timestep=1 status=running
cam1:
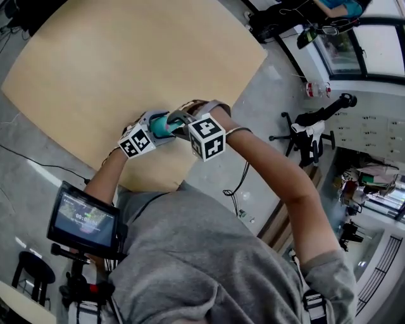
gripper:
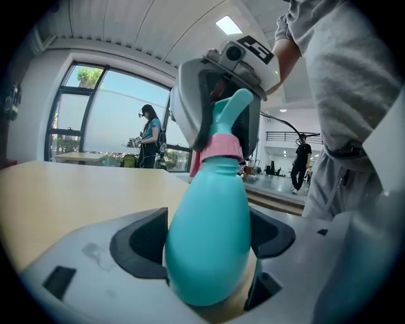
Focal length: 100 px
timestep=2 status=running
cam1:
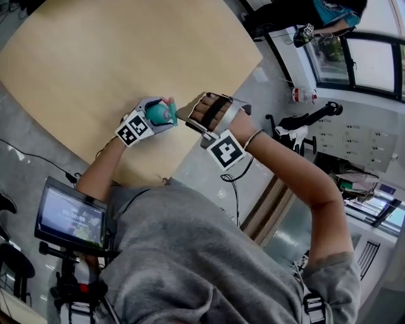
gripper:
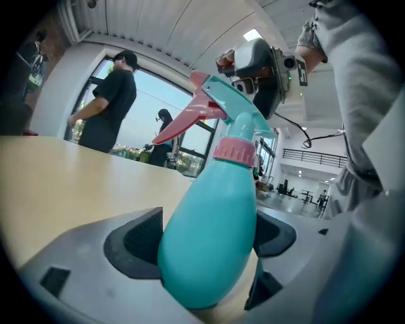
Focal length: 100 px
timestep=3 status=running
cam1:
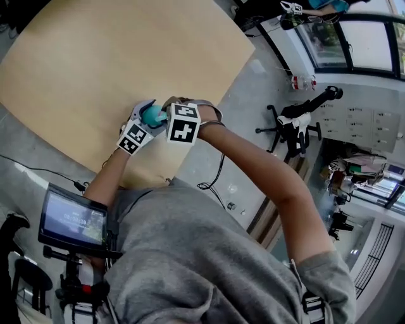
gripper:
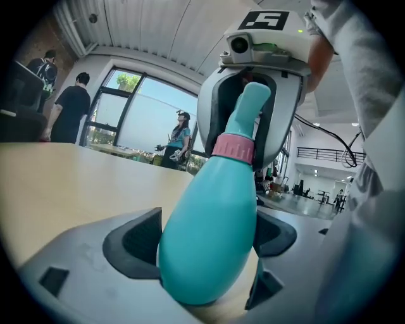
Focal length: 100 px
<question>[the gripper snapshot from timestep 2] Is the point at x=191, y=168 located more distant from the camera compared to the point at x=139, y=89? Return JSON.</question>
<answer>{"value": true}</answer>
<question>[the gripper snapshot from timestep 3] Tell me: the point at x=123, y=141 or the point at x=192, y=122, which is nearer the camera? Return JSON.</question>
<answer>{"value": "point at x=123, y=141"}</answer>
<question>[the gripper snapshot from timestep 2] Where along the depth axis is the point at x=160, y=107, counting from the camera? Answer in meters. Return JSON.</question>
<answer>{"value_m": 1.80}</answer>
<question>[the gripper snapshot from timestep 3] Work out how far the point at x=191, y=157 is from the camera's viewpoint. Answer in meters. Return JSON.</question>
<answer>{"value_m": 2.30}</answer>
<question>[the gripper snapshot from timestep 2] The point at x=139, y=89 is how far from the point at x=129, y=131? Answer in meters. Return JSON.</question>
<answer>{"value_m": 0.92}</answer>
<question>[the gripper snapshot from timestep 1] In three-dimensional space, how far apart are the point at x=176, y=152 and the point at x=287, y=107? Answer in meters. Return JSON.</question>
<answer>{"value_m": 3.13}</answer>
